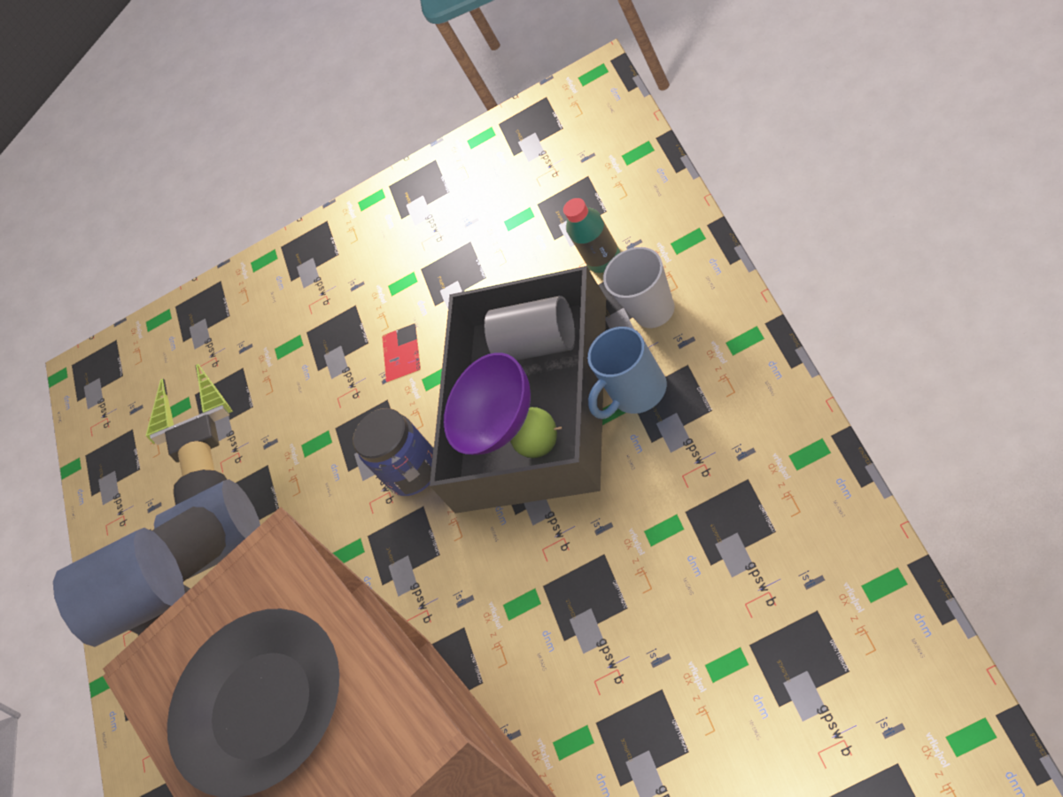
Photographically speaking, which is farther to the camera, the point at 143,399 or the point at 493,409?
the point at 143,399

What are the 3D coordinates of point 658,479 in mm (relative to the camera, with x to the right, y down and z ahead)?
(156, 100, 1815)

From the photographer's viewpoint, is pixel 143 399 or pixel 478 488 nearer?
pixel 478 488

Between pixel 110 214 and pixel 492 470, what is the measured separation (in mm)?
2462

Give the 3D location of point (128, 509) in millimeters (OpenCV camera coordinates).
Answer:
(-584, 161, 2141)

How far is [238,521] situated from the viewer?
1885mm

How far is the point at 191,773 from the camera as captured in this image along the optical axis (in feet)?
4.585

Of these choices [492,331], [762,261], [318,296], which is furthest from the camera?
[762,261]

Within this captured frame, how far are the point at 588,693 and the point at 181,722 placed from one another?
48.4 cm

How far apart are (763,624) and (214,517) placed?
2.289 feet

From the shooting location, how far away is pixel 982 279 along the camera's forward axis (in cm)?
285.2

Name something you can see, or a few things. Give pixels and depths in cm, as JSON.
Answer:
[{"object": "cup", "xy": [638, 279], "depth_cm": 194.8}, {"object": "mug", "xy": [531, 328], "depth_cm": 189.7}]

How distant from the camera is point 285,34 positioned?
13.662 ft

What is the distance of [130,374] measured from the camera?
2.293 m

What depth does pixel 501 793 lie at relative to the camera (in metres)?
1.402

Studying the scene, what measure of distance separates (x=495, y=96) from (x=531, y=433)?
78.53 inches

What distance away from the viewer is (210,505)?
1.875 metres

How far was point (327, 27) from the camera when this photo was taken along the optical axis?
4106 mm
